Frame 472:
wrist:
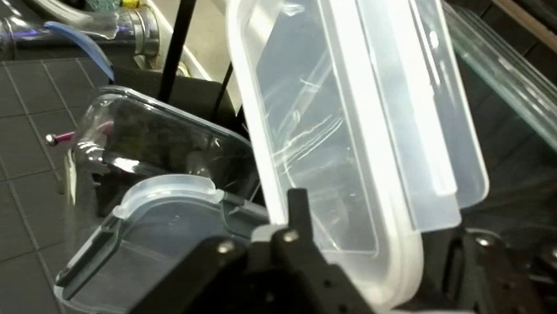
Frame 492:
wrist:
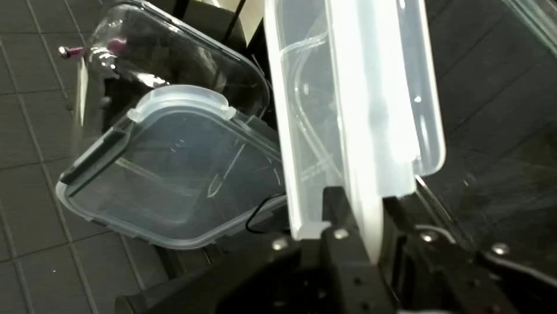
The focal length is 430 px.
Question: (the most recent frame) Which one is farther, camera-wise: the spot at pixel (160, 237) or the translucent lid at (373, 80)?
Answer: The spot at pixel (160, 237), by depth.

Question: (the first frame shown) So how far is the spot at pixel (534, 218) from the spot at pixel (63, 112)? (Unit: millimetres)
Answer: Around 565 millimeters, point to point.

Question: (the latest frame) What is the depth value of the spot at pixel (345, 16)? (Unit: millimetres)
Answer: The spot at pixel (345, 16) sits about 159 millimeters away.

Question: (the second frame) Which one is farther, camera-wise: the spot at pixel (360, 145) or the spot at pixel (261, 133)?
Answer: The spot at pixel (261, 133) lies farther out.

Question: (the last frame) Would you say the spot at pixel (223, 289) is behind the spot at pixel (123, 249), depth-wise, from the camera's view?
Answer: No.

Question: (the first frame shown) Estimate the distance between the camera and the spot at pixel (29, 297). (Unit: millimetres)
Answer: The spot at pixel (29, 297) sits about 416 millimeters away.

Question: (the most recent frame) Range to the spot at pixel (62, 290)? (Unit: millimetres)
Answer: Estimated at 405 millimeters.

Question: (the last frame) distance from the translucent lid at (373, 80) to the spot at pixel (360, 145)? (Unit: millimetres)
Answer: It comes to 24 millimeters.

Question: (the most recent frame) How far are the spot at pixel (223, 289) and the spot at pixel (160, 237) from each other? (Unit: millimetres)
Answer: They're about 347 millimeters apart.

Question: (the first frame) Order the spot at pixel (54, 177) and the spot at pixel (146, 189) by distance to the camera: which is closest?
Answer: the spot at pixel (146, 189)

